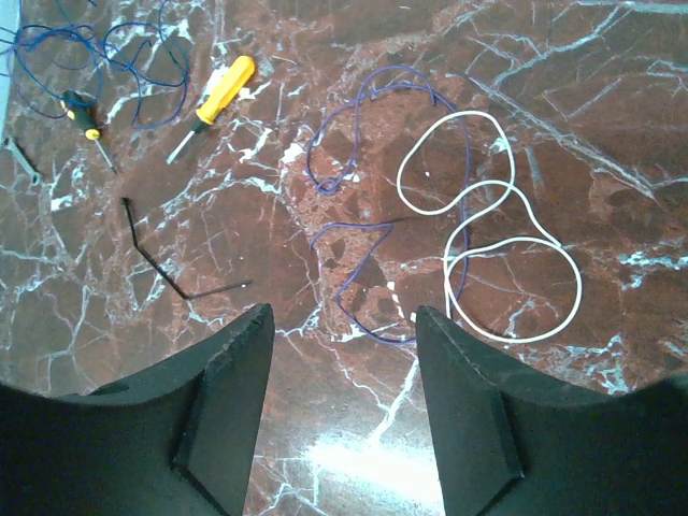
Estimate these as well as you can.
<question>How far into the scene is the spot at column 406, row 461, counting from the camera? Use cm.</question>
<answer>Roughly 28.2 cm</answer>
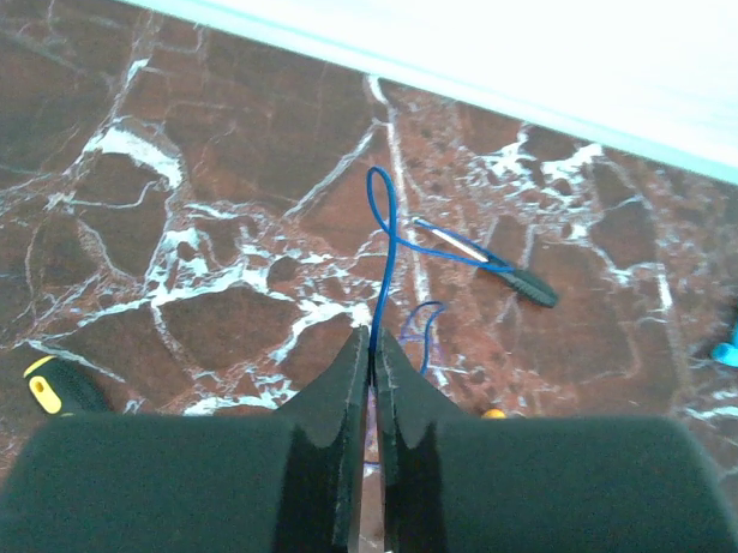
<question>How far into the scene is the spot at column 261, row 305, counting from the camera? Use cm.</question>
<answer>Roughly 32.5 cm</answer>
